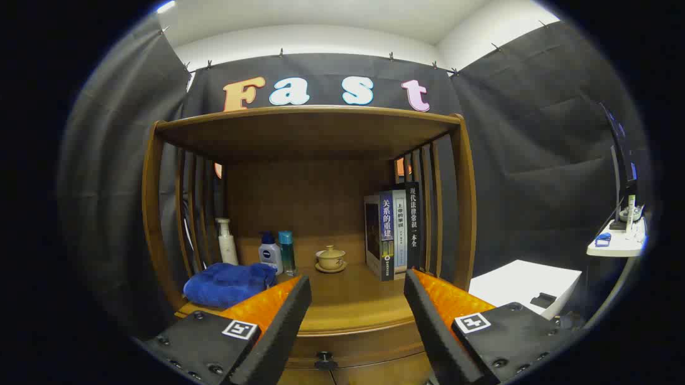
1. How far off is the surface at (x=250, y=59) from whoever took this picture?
The camera's distance to the surface at (x=250, y=59) comes out to 36.2 inches.
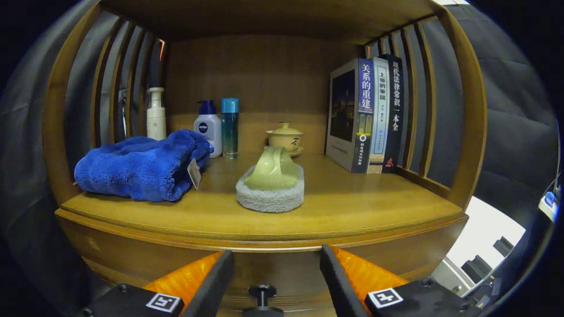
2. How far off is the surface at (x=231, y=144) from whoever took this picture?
The camera's distance to the surface at (x=231, y=144) comes out to 16.4 inches.
